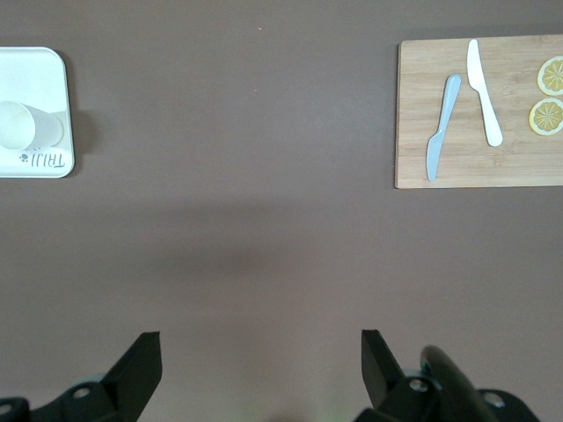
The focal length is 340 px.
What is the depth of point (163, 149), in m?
0.601
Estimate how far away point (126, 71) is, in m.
0.581
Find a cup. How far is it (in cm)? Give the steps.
Position in the image: (28, 127)
Edges: (31, 107), (31, 147)
Size in the image = 147 - 107 = 40 px
True size ~ 6.5 cm
Depth = focal length * true size / size in the image = 340 * 6.5 / 40 = 55.2 cm
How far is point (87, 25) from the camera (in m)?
0.571
